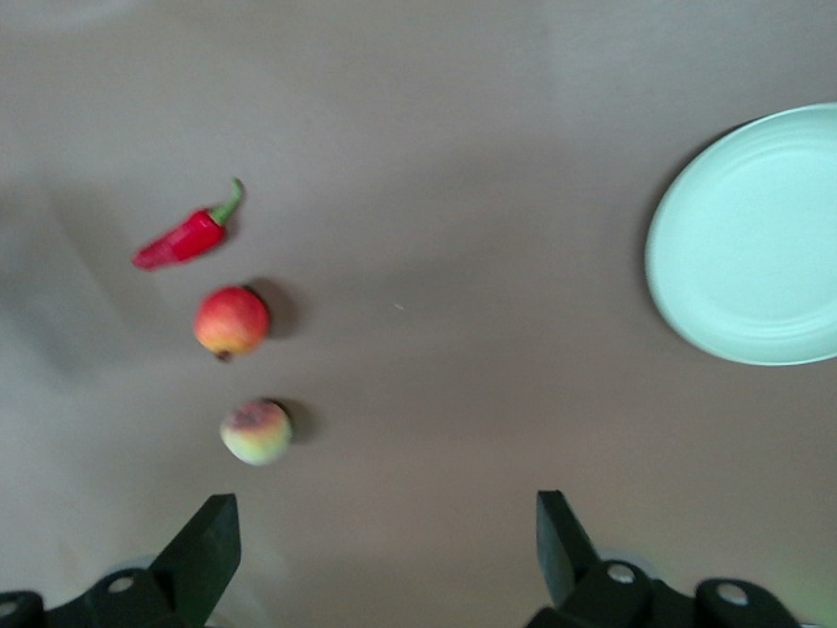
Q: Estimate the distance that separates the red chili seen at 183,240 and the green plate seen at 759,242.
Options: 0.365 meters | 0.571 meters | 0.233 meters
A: 0.571 meters
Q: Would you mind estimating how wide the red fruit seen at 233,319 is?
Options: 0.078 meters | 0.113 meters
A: 0.078 meters
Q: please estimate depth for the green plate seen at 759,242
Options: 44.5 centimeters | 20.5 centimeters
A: 44.5 centimeters
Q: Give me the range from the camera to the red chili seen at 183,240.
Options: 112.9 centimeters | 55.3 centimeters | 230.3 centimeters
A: 55.3 centimeters
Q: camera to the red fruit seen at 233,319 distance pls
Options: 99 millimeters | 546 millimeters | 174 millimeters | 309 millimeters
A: 546 millimeters
